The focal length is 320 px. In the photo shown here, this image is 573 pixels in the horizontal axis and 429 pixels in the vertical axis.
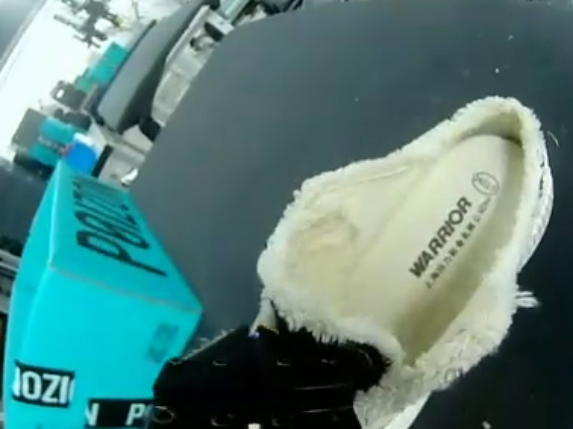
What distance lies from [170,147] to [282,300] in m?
0.480

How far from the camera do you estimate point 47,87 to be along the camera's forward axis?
3492 millimetres

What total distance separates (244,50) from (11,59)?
496.4cm

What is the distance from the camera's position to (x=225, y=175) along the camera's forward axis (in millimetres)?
368

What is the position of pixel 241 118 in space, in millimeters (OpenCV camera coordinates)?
(-56, -123, 398)

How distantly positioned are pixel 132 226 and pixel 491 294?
41.5 cm

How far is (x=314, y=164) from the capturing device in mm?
279

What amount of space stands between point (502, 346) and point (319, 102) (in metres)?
0.267

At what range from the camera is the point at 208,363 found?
83 mm

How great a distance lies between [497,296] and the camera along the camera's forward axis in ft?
0.291

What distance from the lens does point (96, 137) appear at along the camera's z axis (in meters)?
1.340

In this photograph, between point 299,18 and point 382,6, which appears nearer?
point 382,6

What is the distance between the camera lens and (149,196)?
49.8 centimetres

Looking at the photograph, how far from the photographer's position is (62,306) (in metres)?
0.200

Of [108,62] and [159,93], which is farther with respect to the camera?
[108,62]

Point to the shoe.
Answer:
[423,255]

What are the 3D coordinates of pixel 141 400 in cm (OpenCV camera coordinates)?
(-15.0, 20.2, 27.7)

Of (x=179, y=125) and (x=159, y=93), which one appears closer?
(x=179, y=125)

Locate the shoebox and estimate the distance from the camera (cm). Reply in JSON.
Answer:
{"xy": [84, 316], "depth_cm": 21.4}
